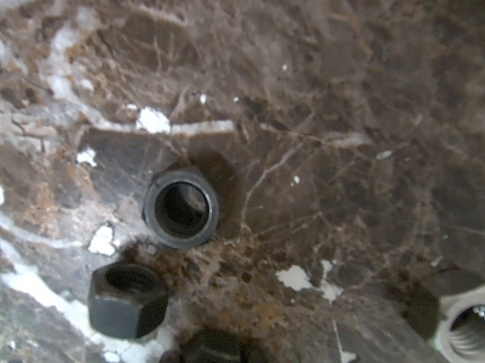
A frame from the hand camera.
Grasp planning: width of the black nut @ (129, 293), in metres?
approximately 0.021 m
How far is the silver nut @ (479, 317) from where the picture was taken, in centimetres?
approximately 8.6 cm
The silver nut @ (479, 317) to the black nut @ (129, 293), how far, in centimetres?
approximately 10.5 cm
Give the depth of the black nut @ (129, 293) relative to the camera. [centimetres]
approximately 7.4 cm
